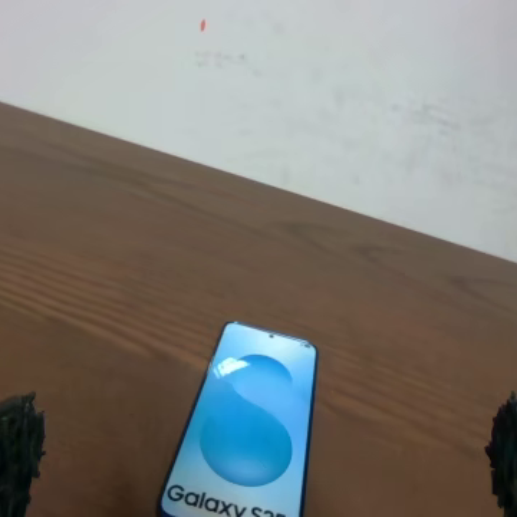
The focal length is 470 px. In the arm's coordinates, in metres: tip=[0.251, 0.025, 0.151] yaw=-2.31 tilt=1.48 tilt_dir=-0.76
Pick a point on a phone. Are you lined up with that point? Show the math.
Phone: pixel (246, 437)
Where the gripper would land if lowered straight down: below the image
Offset right in the image ≈ 0.026 m
Offset up in the image ≈ 0.117 m
Image right, in the arm's axes = (cos(yaw), sin(yaw)) = (cos(-2.31), sin(-2.31)) = (-0.674, -0.739)
Image up, in the arm's axes = (-sin(yaw), cos(yaw)) = (0.739, -0.674)
Move = offset right * image right + offset up * image up = 0.026 * (-0.674, -0.739) + 0.117 * (0.739, -0.674) = (0.069, -0.098) m
Goal = tip + move = (0.251, 0.025) + (0.069, -0.098) = (0.320, -0.073) m
Length of the move = sqrt(0.069^2 + (-0.098)^2) = 0.120 m
Lined up (within 0.02 m)? 0.120 >= 0.02, so no
